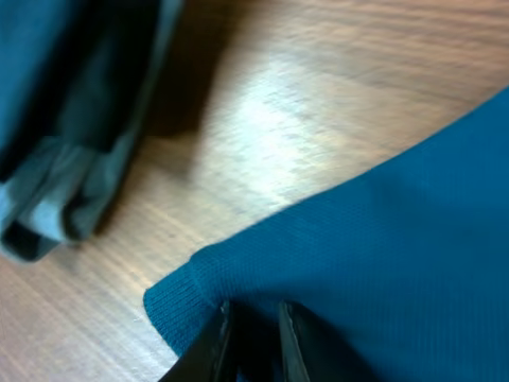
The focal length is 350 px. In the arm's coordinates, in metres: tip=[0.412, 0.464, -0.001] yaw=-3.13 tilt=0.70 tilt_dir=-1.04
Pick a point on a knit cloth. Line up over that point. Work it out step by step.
Knit cloth: at (442, 255)
Where the gripper would land: (267, 315)
Error right in the picture ≈ 0.046 m
Error up in the picture ≈ 0.016 m
Picture right, in the arm's axes = (cos(yaw), sin(yaw)) = (cos(-3.13), sin(-3.13)) = (-1.000, -0.012)
Picture up, in the arm's axes = (-sin(yaw), cos(yaw)) = (0.012, -1.000)
Move = error right × picture right + error up × picture up = 0.046 × (-1.000, -0.012) + 0.016 × (0.012, -1.000) = (-0.046, -0.017) m
Target = tip + move = (0.412, 0.464) + (-0.046, -0.017) = (0.366, 0.447) m
Length of the move = √((-0.046)² + (-0.017)²) = 0.049 m
Already lined up (within 0.02 m)? 0.049 ≥ 0.02, so no
